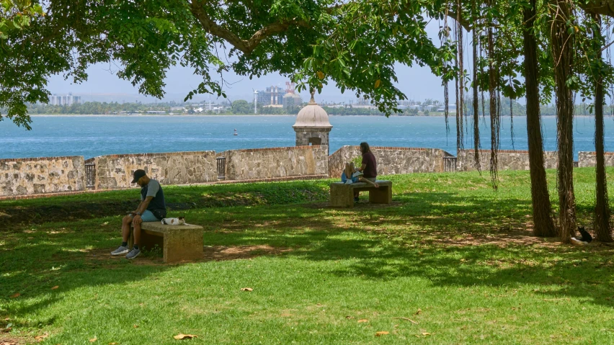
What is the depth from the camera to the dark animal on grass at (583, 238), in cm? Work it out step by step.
Opposite edges: (570, 237), (592, 237)
Physical span across the view ≈ 33.0 cm
Span in pixels = 592 - 570 = 22 px
Focal length ≈ 750 px
Distance = focal length * physical span / span in pixels = 750 * 33.0 / 22 = 1125.0 cm
